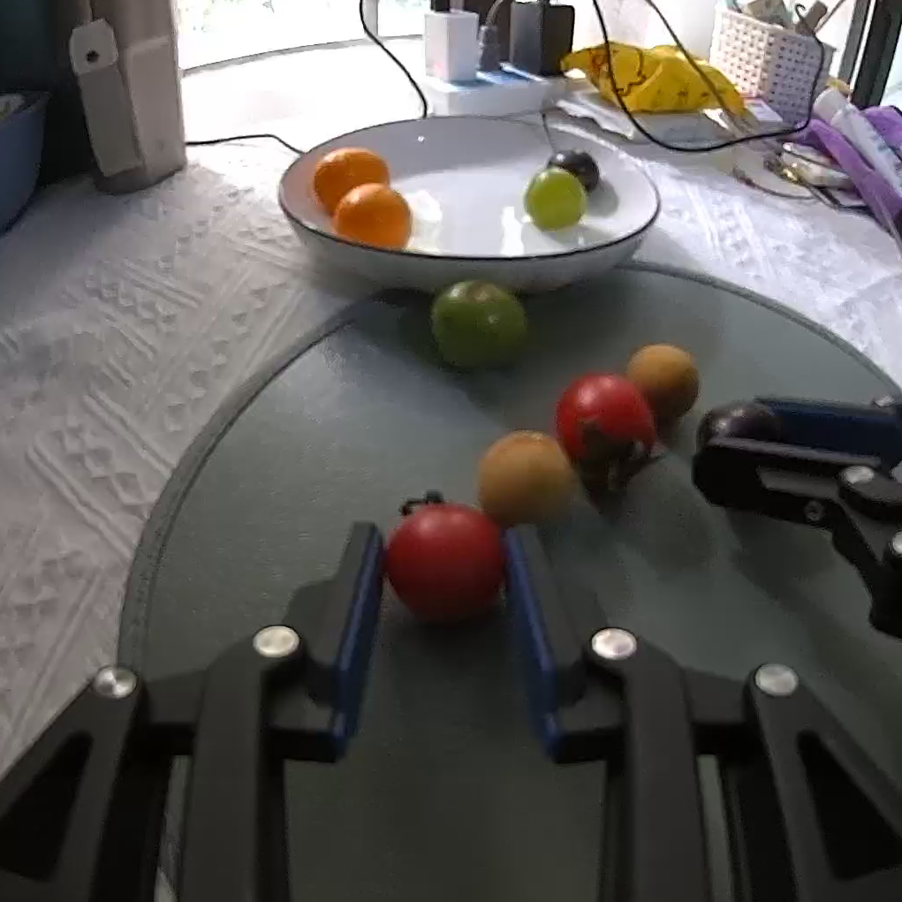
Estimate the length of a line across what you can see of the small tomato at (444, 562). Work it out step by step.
Actual span ≈ 2.8 cm
Endpoints: (421, 620), (467, 505)
Apparent span = sqrt((467 - 421)^2 + (620 - 505)^2) = 124 px
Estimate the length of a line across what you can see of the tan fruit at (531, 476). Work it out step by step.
Actual span ≈ 2.5 cm
Endpoints: (476, 484), (574, 470)
Apparent span = sqrt((574 - 476)^2 + (484 - 470)^2) = 99 px
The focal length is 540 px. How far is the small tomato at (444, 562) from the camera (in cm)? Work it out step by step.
Distance from the camera = focal length * actual span / apparent span = 540 * 2.8 / 124 = 12.2 cm
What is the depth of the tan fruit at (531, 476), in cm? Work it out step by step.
Distance from the camera = focal length * actual span / apparent span = 540 * 2.5 / 99 = 13.6 cm
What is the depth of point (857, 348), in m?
0.207
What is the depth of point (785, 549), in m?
0.139
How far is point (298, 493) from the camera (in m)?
0.153
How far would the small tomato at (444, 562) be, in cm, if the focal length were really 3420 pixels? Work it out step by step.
Distance from the camera = focal length * actual span / apparent span = 3420 * 2.8 / 124 = 77.2 cm
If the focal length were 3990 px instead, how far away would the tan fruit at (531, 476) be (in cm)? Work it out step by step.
Distance from the camera = focal length * actual span / apparent span = 3990 * 2.5 / 99 = 100.8 cm
